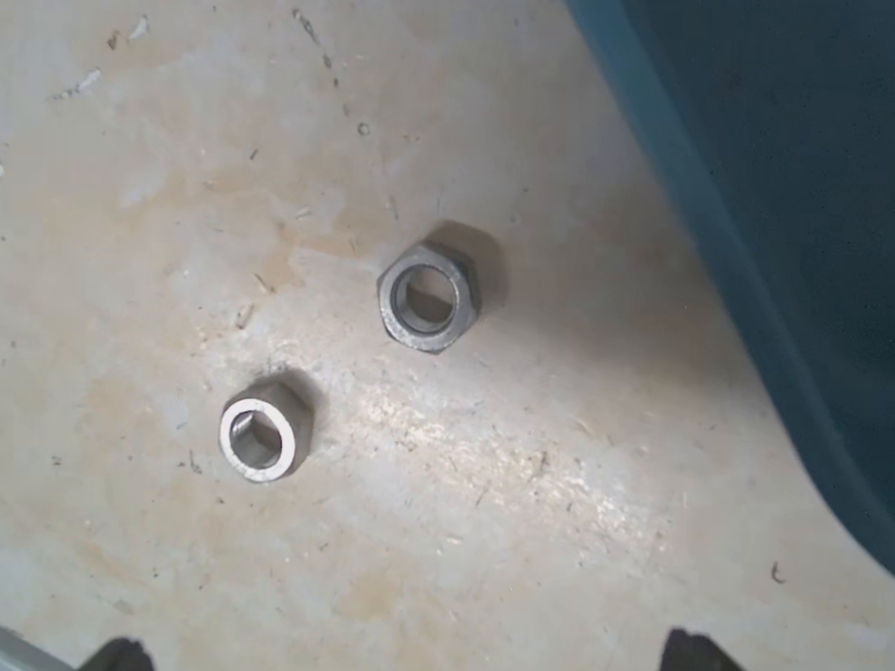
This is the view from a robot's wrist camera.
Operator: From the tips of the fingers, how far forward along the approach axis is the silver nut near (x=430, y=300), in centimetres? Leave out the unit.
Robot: 8.3
